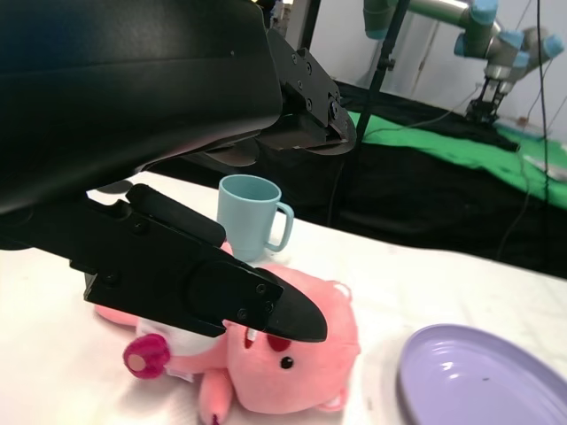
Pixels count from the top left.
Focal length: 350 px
the doll at [283, 355] range from camera: 254 mm
depth of the plate: 363 mm
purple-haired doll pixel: no purple-haired doll visible
